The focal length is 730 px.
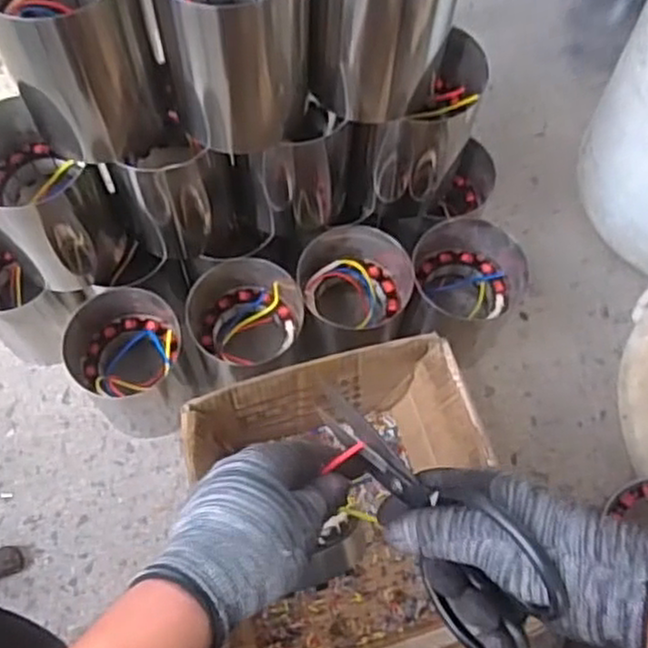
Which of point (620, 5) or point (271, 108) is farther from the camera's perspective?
point (620, 5)

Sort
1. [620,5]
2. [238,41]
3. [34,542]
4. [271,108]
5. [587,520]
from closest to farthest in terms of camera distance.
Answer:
1. [587,520]
2. [238,41]
3. [271,108]
4. [34,542]
5. [620,5]

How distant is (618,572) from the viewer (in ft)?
1.18

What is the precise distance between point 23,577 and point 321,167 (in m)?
0.55

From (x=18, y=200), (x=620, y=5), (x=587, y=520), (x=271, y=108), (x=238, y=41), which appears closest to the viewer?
(x=587, y=520)

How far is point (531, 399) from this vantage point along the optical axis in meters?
0.90

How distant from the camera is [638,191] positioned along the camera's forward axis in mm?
858

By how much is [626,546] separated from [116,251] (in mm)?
594

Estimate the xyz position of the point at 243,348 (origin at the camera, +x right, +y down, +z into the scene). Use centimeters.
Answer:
(-9.9, 3.0, 88.0)

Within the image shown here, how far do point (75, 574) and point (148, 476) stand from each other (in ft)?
0.43

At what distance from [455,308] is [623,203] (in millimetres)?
228

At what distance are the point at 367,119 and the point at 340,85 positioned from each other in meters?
0.05

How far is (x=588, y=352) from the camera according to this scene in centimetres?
92.1

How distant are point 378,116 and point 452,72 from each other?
0.11 m

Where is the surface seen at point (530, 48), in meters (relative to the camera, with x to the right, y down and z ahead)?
(0.303, -0.407, 1.118)

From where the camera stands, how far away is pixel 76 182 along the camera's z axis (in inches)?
26.12

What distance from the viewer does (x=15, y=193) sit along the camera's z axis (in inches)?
27.93

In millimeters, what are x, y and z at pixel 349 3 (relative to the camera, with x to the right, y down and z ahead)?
(18, -247, 574)

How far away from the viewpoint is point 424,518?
0.41m

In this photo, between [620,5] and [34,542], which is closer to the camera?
[34,542]

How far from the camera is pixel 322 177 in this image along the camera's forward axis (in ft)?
2.44

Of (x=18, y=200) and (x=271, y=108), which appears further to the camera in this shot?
(x=18, y=200)

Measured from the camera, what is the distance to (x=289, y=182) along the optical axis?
2.418ft
